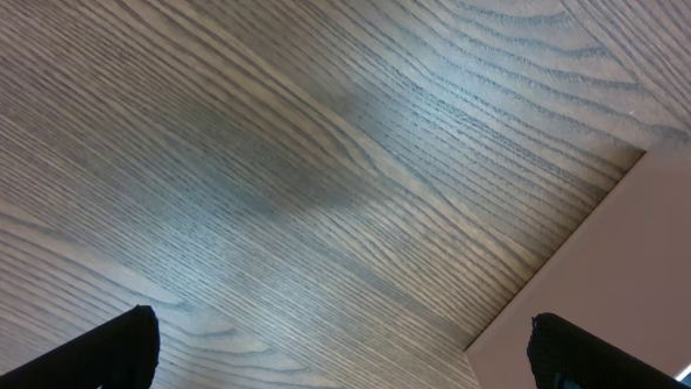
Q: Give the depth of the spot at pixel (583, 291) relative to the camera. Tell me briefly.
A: The camera is separated from the spot at pixel (583, 291) by 8.7 in.
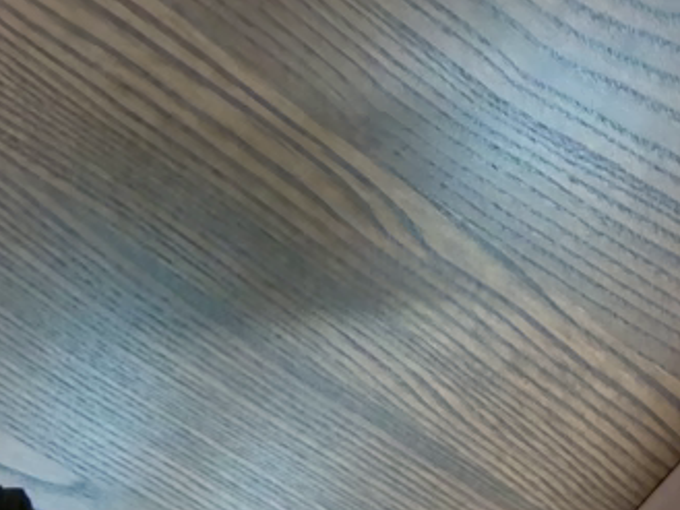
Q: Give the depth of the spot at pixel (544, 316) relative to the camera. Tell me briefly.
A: The camera is separated from the spot at pixel (544, 316) by 9.4 in.
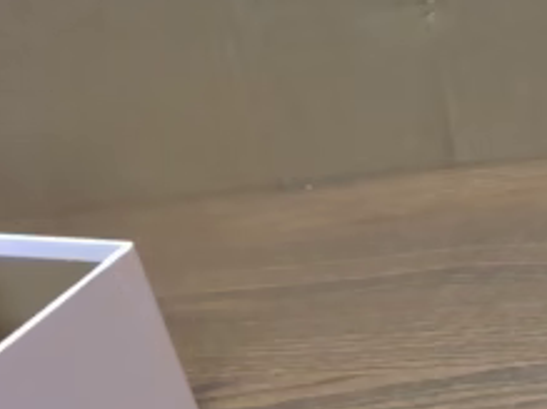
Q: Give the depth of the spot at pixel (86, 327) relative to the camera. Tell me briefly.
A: The camera is separated from the spot at pixel (86, 327) by 14.2 in.
